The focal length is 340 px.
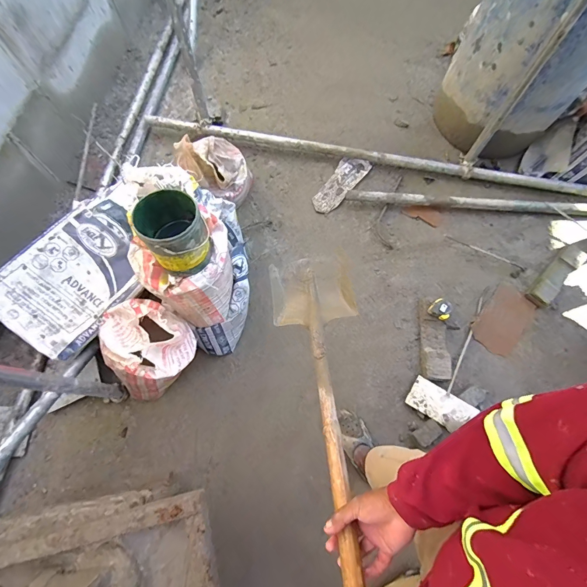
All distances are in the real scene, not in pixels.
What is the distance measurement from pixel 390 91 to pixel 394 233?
2.912ft

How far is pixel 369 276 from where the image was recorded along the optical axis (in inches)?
60.51

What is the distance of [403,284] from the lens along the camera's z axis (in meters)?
1.53

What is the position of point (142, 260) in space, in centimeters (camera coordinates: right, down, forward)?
(-45.6, -10.0, 103.1)

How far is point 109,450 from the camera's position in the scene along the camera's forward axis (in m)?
1.29

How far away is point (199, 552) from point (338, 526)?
1.441 feet

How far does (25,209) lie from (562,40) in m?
2.15

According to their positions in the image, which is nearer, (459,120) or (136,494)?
(136,494)

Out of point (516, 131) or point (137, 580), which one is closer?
point (137, 580)

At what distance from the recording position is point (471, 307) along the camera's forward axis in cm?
150.8

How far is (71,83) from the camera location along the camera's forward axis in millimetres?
1574

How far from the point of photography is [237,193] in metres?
1.43

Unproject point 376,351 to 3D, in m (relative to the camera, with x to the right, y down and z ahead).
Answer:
(0.351, 0.247, 1.445)

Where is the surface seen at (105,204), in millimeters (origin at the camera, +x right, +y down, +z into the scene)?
(-741, -353, 1346)

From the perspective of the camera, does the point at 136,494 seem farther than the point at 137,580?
Yes

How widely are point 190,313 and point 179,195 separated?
39.4 centimetres

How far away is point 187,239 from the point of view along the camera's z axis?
34.95 inches

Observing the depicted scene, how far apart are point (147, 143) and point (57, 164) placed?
409 millimetres

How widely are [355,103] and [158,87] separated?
1.07 m

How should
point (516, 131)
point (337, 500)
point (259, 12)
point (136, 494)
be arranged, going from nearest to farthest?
point (337, 500) → point (136, 494) → point (516, 131) → point (259, 12)

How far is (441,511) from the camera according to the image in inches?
18.28

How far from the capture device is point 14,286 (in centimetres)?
121.4

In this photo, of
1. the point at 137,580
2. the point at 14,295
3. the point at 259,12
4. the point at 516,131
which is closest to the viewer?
the point at 137,580
